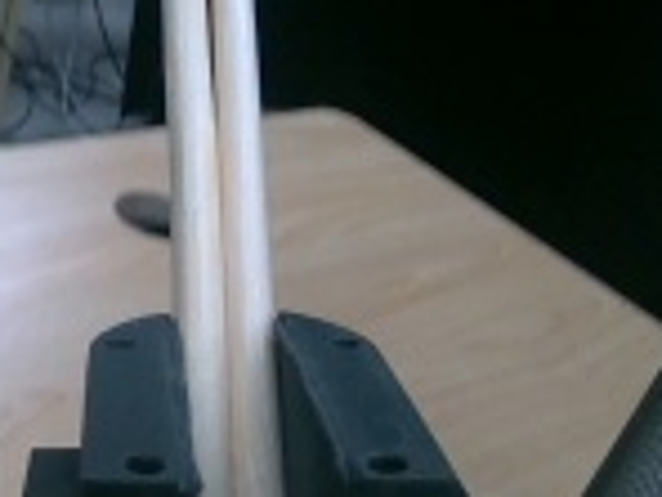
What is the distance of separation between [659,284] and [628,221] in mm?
89

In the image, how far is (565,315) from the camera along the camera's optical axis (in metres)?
0.621

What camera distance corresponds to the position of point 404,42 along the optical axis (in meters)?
1.605

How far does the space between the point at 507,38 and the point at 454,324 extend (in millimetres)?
982

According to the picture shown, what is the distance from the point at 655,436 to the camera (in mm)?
287

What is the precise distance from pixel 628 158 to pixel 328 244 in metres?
0.859

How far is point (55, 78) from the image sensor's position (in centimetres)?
200.0

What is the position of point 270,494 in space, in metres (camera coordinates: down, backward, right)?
(0.024, -0.096, -0.006)

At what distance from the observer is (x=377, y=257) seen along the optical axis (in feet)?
1.957

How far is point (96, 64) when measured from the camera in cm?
211.7

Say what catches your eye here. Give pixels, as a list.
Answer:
- chopsticks (216,212)

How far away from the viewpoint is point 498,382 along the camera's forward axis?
52.9 cm

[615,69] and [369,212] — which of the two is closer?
[369,212]

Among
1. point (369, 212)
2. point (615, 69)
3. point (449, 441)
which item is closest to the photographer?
point (449, 441)

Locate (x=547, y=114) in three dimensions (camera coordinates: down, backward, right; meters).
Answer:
(-0.178, -1.436, 0.283)

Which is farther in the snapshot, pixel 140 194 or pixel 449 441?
pixel 140 194

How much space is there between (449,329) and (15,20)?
1409 mm

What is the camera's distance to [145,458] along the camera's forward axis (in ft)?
0.260
